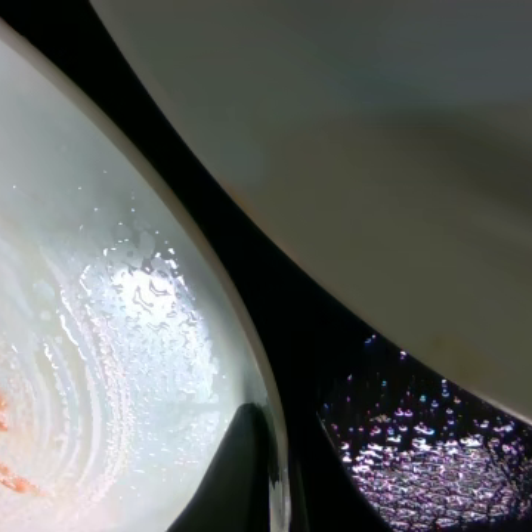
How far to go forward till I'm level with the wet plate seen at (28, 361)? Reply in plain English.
The wet plate seen at (28, 361) is 1.3 cm ahead.
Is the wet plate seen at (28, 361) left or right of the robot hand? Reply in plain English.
Left, I think.
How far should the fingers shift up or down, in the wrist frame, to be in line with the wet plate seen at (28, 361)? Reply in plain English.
Estimate: 0.9 cm up.
